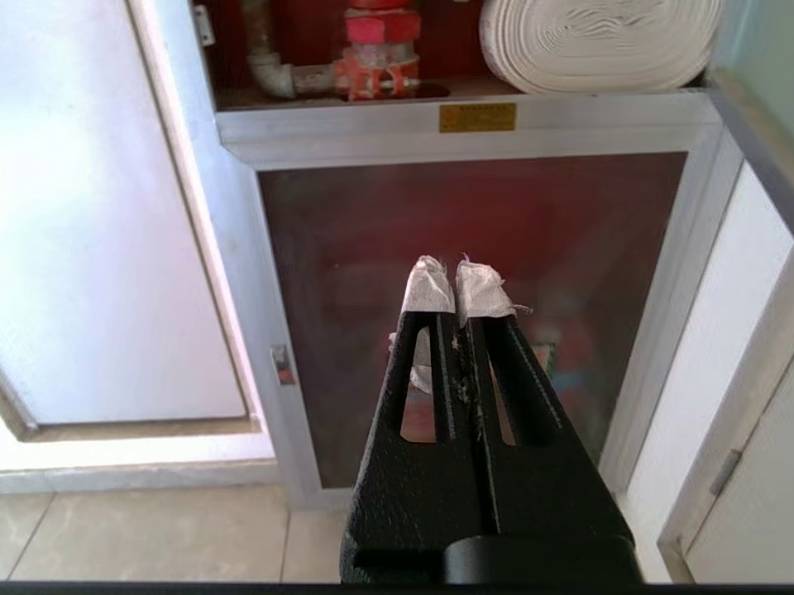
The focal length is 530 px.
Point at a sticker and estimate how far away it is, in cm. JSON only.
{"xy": [465, 116], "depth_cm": 62.2}
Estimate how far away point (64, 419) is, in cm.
123.3
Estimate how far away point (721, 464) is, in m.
0.796
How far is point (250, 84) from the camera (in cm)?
66.9
